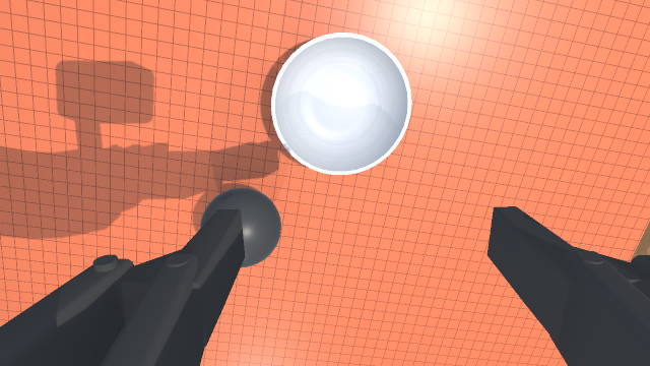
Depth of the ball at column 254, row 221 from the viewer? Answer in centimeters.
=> 29.6 cm.
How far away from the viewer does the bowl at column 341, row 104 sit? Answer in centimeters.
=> 32.4 cm.
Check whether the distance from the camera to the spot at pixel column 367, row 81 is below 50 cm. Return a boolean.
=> True
